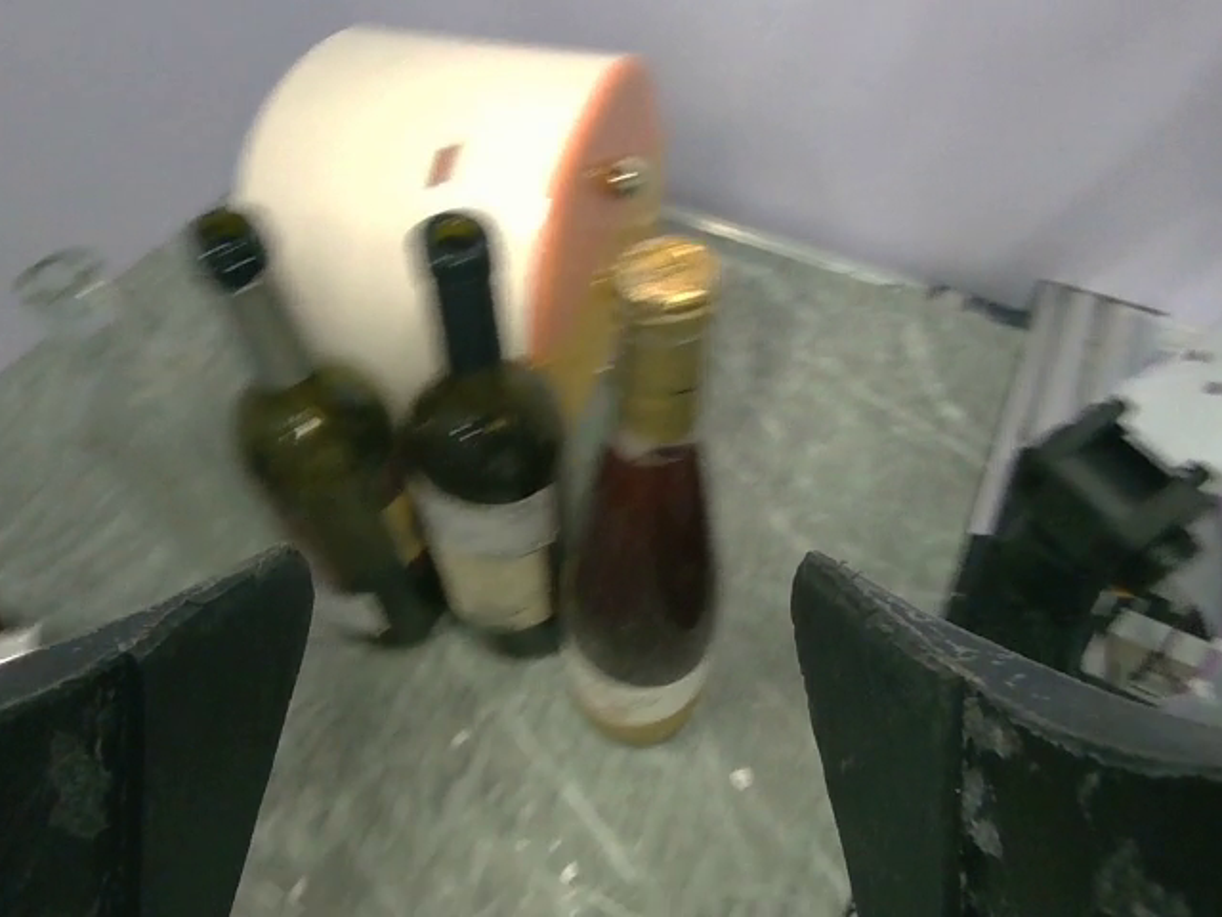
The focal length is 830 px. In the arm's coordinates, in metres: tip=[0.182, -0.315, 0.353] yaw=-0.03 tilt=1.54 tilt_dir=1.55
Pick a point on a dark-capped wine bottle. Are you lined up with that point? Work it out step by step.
Dark-capped wine bottle: at (312, 411)
Where the gripper would land if it went straight down: (571, 901)
Gap right in the image: about -0.110 m
Gap up in the image: about 0.149 m
Image right, in the arm's axes = (cos(yaw), sin(yaw)) = (cos(-0.03), sin(-0.03)) = (1.000, -0.030)
Image up, in the arm's axes = (-sin(yaw), cos(yaw)) = (0.030, 1.000)
Move = gap right * image right + gap up * image up = -0.110 * (1.000, -0.030) + 0.149 * (0.030, 1.000) = (-0.106, 0.152) m
Target = tip + move = (0.182, -0.315) + (-0.106, 0.152) = (0.076, -0.163) m
Distance to move = sqrt((-0.106)^2 + 0.152^2) = 0.185 m
Lined up (within 0.02 m)? 0.185 >= 0.02, so no
